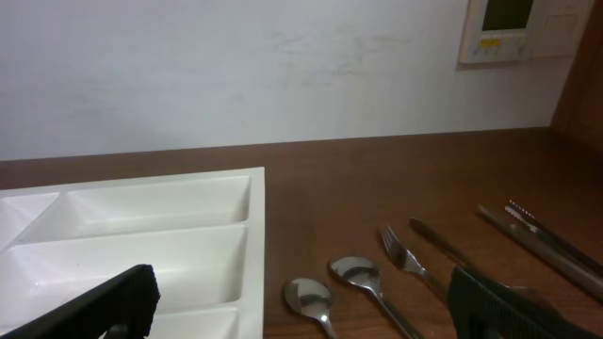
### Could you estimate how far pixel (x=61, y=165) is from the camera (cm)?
Roughly 57.7 centimetres from the viewpoint.

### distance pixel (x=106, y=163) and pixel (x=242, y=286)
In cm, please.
Just about 47.1 centimetres.

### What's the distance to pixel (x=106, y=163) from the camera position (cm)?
57.7 centimetres.

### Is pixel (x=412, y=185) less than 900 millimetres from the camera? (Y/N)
Y

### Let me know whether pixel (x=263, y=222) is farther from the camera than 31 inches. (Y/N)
N

